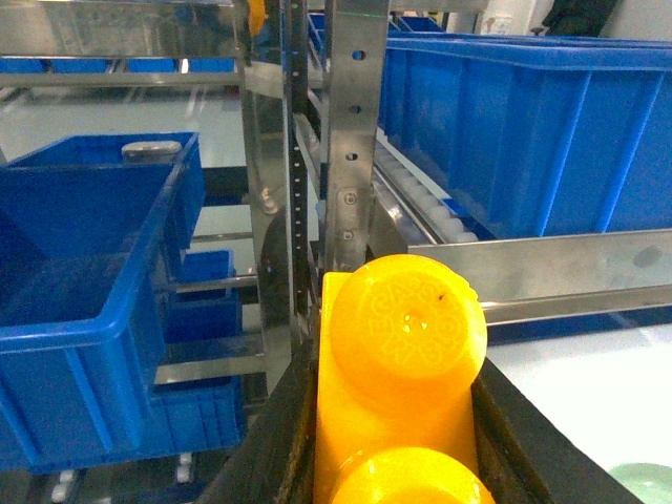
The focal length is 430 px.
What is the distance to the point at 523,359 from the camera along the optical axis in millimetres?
505

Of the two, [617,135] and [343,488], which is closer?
[343,488]

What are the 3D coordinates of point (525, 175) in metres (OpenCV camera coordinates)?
(0.158, -0.073, 0.367)

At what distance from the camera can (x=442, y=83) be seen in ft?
1.701

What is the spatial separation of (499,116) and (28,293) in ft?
2.419

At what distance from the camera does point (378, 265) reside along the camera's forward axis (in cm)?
8.1

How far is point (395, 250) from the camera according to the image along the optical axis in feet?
1.346

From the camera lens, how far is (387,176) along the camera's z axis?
652 mm

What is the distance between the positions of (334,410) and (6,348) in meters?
0.356

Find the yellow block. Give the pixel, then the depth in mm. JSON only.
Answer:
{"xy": [398, 368], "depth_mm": 70}

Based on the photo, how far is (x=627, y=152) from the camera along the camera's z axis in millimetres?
363

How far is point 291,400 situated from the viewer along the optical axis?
0.071 metres

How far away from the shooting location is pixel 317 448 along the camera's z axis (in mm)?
80

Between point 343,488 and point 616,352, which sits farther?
point 616,352

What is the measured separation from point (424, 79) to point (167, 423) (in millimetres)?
773

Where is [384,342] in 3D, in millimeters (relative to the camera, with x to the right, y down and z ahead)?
(7, 14, 71)

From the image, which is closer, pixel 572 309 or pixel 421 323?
pixel 421 323

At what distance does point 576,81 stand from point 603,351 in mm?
349
